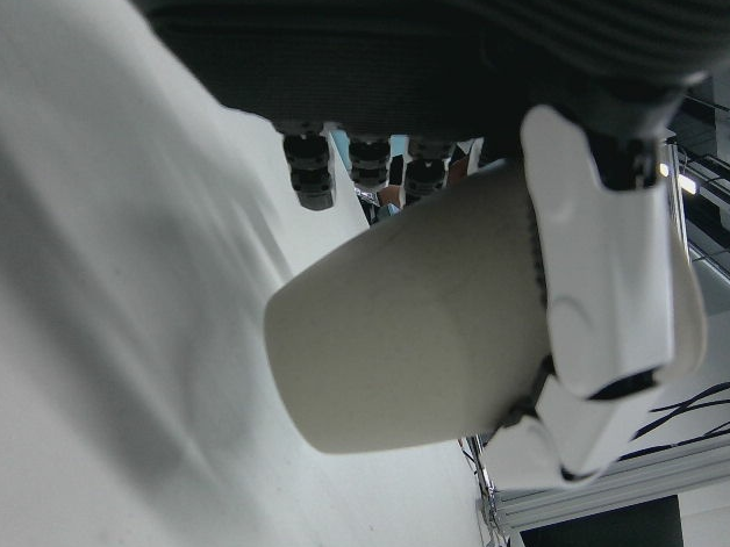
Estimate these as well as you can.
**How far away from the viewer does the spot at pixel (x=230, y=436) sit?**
Estimated at 174 mm.

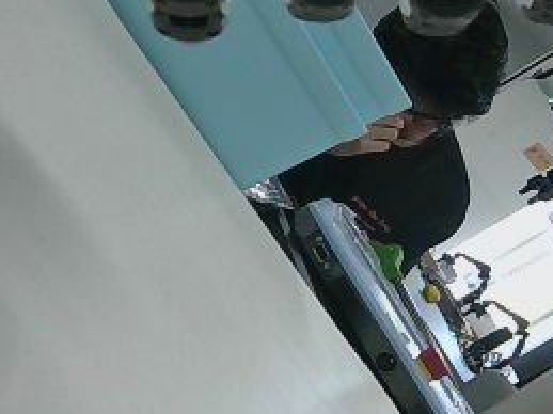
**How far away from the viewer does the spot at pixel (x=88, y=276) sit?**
Estimated at 297 mm.

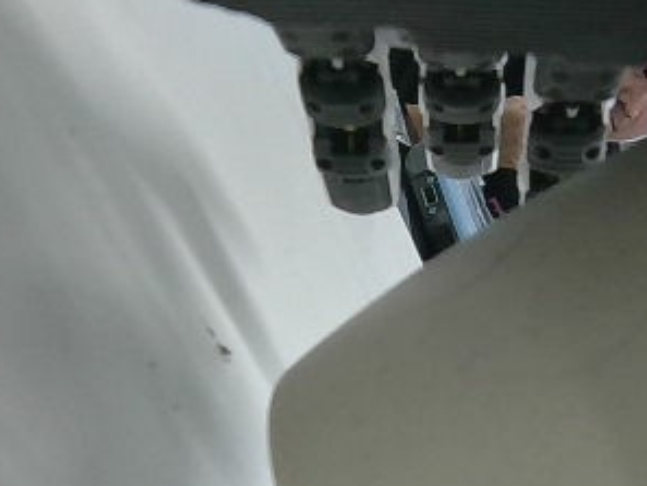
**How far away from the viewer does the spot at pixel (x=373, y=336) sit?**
Estimated at 130 mm.

